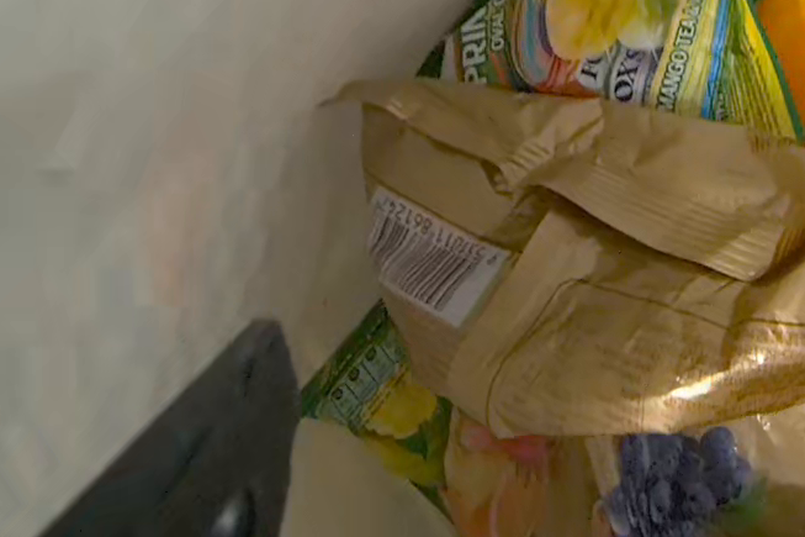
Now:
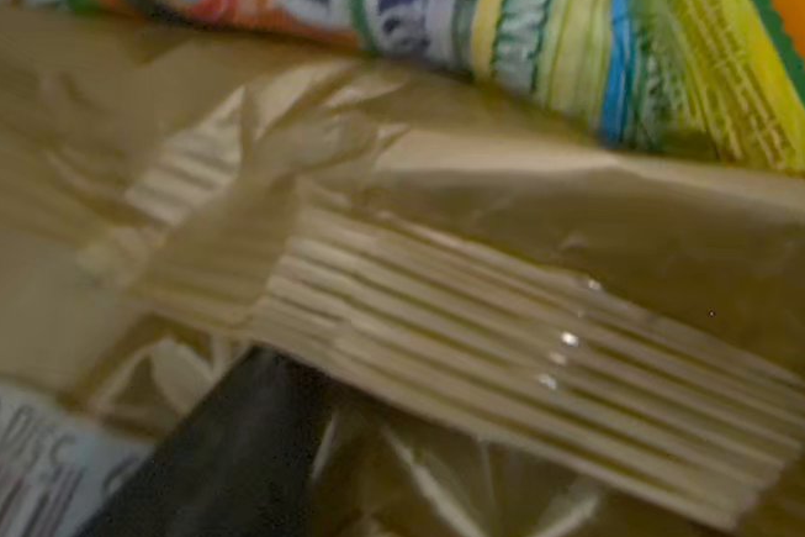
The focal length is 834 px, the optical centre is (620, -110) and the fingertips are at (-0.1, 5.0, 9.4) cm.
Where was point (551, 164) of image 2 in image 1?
[677, 140]
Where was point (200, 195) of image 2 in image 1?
[539, 160]
